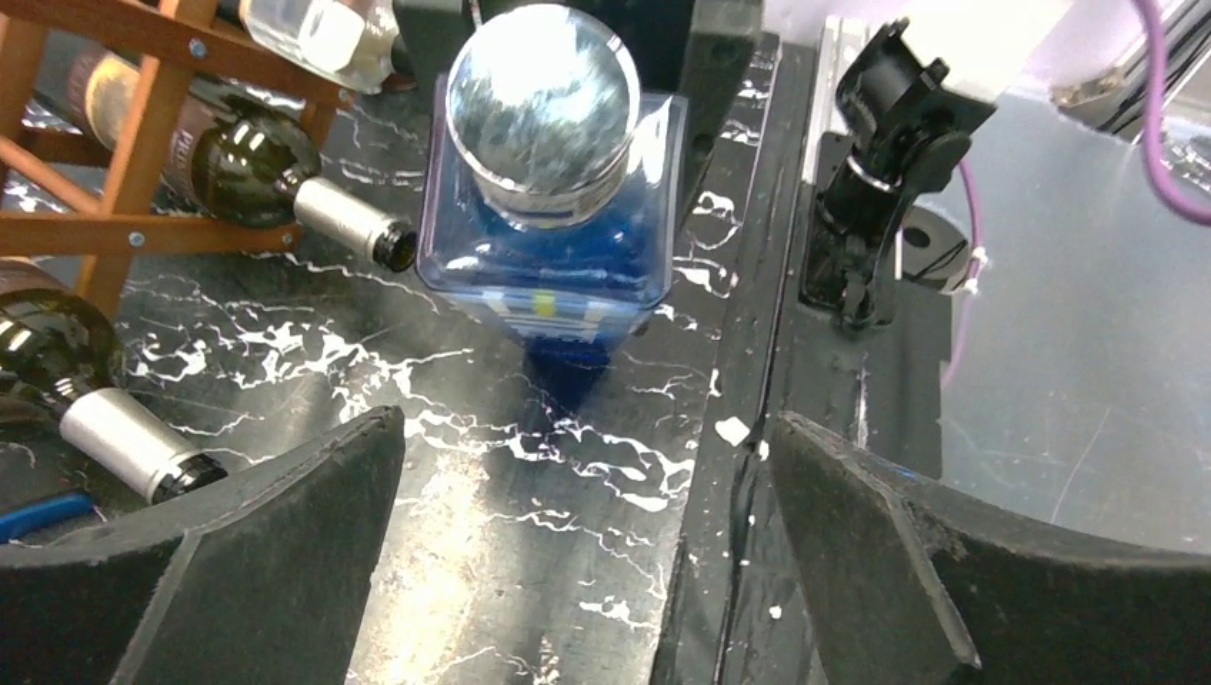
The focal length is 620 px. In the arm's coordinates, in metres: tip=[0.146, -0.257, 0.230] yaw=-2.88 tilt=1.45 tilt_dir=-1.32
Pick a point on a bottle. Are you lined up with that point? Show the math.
Bottle: at (550, 200)
Where the gripper would land, going straight down: (543, 598)
Gap right in the picture ≈ -0.011 m
Gap up in the picture ≈ 0.015 m
Picture right, in the arm's axes = (cos(yaw), sin(yaw)) = (cos(-2.88), sin(-2.88)) = (-0.966, -0.259)
Picture up, in the arm's axes = (-sin(yaw), cos(yaw)) = (0.259, -0.966)
Move = gap right · picture right + gap up · picture up = -0.011 · (-0.966, -0.259) + 0.015 · (0.259, -0.966) = (0.015, -0.012) m
New position = tip + move = (0.146, -0.257) + (0.015, -0.012) = (0.161, -0.269) m
Length of the move = √(0.015² + (-0.012)²) = 0.019 m
Lined up (within 0.02 m)? 0.019 < 0.02, so yes
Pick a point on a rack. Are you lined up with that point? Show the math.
Rack: at (136, 157)
Where the gripper would land, going straight down: (543, 598)
Gap right in the picture ≈ -0.222 m
Gap up in the picture ≈ 0.184 m
Picture right, in the arm's axes = (cos(yaw), sin(yaw)) = (cos(-2.88), sin(-2.88)) = (-0.966, -0.259)
Picture up, in the arm's axes = (-sin(yaw), cos(yaw)) = (0.259, -0.966)
Move = gap right · picture right + gap up · picture up = -0.222 · (-0.966, -0.259) + 0.184 · (0.259, -0.966) = (0.262, -0.120) m
New position = tip + move = (0.146, -0.257) + (0.262, -0.120) = (0.408, -0.377) m
Length of the move = √(0.262² + (-0.120)²) = 0.288 m
Lined up (within 0.02 m)? 0.288 ≥ 0.02, so no
